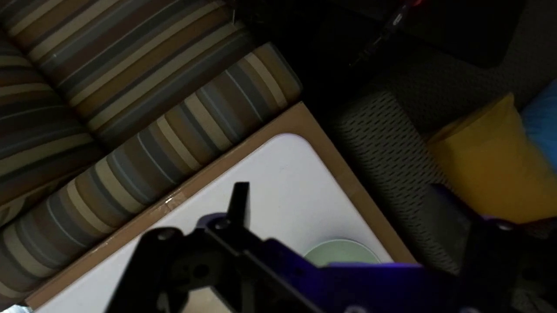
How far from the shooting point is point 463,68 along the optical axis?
0.788m

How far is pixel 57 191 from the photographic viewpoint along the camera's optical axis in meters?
0.636

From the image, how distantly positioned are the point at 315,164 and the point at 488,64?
473mm

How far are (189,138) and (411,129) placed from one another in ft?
1.452

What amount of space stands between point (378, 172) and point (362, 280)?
585mm

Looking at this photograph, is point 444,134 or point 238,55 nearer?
point 444,134

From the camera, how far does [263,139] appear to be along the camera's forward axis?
23.57 inches

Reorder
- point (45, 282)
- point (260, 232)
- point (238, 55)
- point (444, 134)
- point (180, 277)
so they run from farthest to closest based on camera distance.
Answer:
point (238, 55), point (444, 134), point (45, 282), point (260, 232), point (180, 277)

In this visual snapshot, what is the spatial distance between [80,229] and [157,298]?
641 millimetres

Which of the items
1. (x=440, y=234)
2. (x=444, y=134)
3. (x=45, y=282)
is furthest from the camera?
(x=444, y=134)

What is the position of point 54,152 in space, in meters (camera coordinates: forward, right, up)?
(0.664, -0.466, 0.013)

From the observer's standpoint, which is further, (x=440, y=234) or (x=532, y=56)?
(x=532, y=56)

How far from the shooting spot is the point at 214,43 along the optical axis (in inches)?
31.35

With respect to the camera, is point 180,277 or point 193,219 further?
point 193,219

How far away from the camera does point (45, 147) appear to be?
655 mm

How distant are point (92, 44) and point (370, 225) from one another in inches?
30.19

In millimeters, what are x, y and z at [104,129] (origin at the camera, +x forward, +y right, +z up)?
(794, -434, 72)

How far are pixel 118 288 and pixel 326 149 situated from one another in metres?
0.545

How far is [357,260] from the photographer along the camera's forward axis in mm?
534

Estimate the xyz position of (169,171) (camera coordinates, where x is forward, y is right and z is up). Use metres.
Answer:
(0.627, -0.214, -0.025)

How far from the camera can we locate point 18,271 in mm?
602

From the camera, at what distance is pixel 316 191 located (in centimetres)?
56.6

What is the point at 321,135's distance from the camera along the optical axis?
1.999ft
